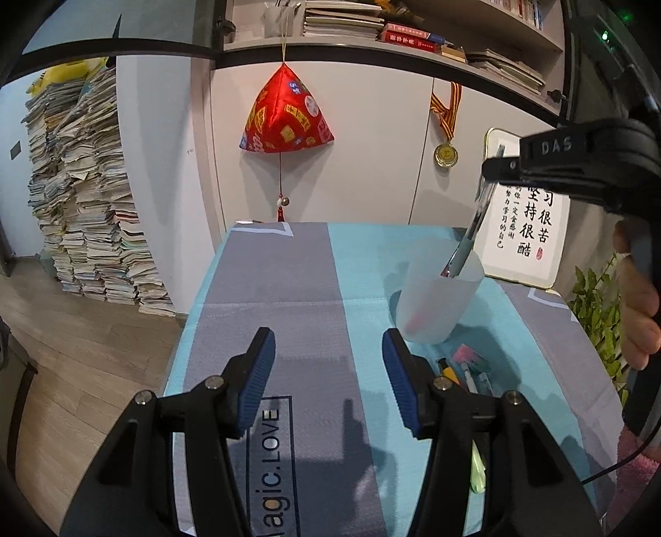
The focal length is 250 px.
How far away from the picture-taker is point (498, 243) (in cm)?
33.4

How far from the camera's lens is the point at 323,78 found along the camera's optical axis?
44.0 cm

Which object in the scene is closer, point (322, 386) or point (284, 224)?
point (322, 386)

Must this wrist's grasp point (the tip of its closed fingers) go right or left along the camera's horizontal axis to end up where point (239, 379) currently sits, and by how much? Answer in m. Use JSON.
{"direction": "left", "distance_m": 0.033}

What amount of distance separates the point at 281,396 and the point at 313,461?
66mm

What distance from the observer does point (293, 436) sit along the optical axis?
0.568 feet

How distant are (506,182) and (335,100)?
1.533 ft

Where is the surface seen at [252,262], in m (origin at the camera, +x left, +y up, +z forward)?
(0.111, 0.009, 0.342)

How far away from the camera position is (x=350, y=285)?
320 mm

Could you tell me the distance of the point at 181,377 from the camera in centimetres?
19.8

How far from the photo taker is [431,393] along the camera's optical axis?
0.071 meters

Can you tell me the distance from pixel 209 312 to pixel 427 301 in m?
0.234

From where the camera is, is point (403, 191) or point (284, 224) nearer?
point (284, 224)

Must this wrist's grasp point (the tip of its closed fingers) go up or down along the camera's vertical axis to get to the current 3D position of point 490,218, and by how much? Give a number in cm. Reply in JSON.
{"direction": "up", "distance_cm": 11.3}

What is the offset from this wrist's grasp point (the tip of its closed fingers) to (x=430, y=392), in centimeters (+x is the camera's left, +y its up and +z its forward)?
(-3.2, -0.6, -5.9)

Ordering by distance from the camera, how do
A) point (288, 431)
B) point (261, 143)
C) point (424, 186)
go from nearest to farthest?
1. point (288, 431)
2. point (261, 143)
3. point (424, 186)

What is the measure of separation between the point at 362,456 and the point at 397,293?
0.663 feet

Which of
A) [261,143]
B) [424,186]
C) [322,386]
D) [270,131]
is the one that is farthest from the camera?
[424,186]

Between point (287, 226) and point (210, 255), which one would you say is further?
point (210, 255)

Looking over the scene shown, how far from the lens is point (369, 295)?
0.308m

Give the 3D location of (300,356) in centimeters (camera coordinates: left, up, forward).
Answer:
(3.1, -8.5, 23.6)

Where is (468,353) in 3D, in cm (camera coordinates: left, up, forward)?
(-14.5, -8.9, 23.2)

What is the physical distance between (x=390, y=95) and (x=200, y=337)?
590mm

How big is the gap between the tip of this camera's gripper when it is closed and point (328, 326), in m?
0.139

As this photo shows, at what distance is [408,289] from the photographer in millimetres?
236

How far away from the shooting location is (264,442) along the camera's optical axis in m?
0.165

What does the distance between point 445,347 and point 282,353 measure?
174mm
